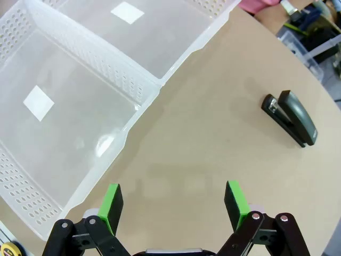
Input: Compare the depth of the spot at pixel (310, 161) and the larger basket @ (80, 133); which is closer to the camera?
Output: larger basket @ (80, 133)
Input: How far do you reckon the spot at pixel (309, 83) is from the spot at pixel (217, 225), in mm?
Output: 337
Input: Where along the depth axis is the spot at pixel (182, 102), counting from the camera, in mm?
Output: 277
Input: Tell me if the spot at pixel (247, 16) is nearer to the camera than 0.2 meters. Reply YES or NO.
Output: NO
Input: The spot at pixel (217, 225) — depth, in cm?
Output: 25.9
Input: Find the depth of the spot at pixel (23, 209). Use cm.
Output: 16.4
